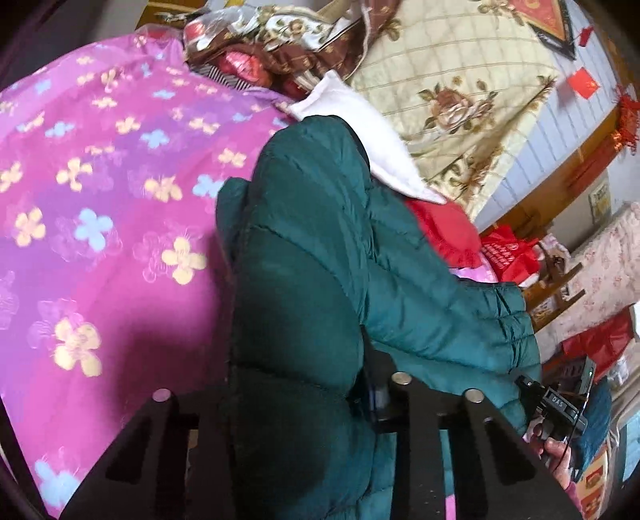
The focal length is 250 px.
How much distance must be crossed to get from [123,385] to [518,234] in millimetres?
1628

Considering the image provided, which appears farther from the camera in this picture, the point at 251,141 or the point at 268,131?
the point at 268,131

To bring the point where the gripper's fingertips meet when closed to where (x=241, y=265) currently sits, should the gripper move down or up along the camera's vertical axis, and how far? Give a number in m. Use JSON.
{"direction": "up", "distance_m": 0.036}

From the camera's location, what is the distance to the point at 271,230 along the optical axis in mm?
96

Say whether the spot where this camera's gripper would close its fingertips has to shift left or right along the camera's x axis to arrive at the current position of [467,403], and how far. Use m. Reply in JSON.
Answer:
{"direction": "right", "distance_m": 0.048}

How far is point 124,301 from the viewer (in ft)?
0.42

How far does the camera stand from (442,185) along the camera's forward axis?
811 millimetres

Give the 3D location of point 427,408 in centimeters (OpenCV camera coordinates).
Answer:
(3.3, 4.3, 6.2)

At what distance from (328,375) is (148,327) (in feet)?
0.42

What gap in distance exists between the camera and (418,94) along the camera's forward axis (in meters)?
0.65

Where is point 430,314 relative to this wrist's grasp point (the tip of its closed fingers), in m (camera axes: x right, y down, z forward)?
(0.085, 0.001, 0.043)

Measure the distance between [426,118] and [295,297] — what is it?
2.907 feet

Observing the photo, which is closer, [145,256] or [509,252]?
[145,256]

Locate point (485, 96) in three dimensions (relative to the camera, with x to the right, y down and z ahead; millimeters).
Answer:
(588, -613, 564)

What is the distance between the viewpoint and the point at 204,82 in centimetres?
36.7

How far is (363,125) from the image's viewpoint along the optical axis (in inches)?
19.81

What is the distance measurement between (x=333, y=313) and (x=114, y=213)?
197mm

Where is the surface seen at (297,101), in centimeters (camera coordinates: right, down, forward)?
(-6.6, -48.4, 59.4)

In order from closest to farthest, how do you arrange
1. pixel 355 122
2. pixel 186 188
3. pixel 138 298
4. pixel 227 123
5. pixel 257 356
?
pixel 257 356 → pixel 138 298 → pixel 186 188 → pixel 227 123 → pixel 355 122

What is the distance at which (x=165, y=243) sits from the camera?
0.17 metres

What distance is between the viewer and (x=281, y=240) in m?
0.10

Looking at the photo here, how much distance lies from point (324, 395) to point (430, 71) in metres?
0.96

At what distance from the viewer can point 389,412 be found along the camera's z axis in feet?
0.23

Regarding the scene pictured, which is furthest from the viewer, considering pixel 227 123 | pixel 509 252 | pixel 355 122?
pixel 509 252

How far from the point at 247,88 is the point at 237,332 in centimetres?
66.3

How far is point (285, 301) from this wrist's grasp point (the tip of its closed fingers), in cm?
5.4

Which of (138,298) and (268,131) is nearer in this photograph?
(138,298)
